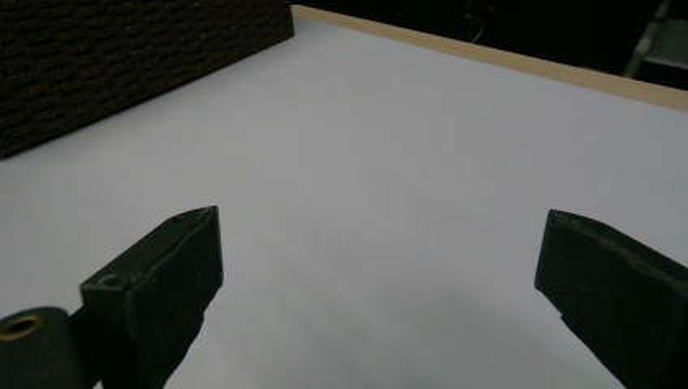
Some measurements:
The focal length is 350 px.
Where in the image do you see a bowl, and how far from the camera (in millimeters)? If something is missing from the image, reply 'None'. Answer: None
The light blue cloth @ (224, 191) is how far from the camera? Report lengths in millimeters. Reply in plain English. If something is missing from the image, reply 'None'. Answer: None
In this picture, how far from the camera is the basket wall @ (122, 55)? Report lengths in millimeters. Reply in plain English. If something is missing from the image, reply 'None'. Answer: I'd say 361 mm.
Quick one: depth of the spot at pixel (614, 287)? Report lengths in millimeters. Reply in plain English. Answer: 71 mm or so.
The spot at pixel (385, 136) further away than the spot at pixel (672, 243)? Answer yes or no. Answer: Yes.
